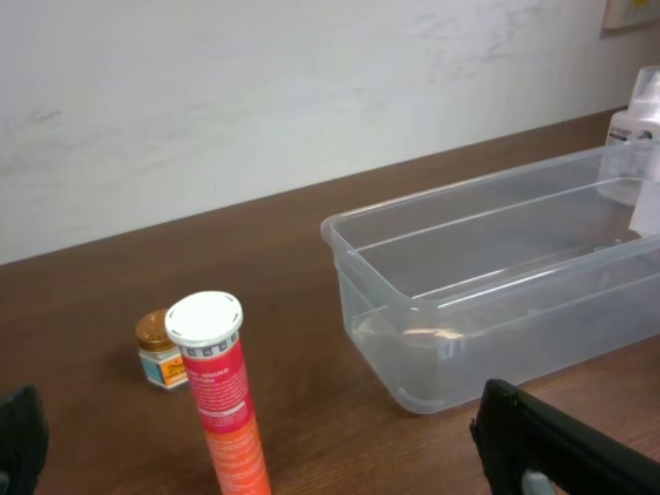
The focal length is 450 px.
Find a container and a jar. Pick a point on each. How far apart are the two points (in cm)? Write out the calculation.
Container: pixel (464, 300), depth ~ 23.6 cm
Jar: pixel (158, 349), depth ~ 33.0 cm
Difference in the image plane ~ 19.0 cm
Depth difference = 33.0 - 23.6 = 9.4 cm
Distance = sqrt(difference in the image plane**2 + depth difference**2) = sqrt(19.0**2 + 9.4**2) = 21.2 cm
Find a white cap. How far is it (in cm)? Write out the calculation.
Pixel: (204, 316)
Edges: (167, 326), (241, 311)
Size in the image = sqrt((241 - 167)**2 + (326 - 311)**2) = 76 px
Real size ~ 3.1 cm
Depth = focal length * real size / size in the image = 450 * 3.1 / 76 = 18.4 cm
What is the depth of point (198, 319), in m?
0.183
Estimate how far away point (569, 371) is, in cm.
30.7
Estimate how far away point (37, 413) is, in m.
0.093
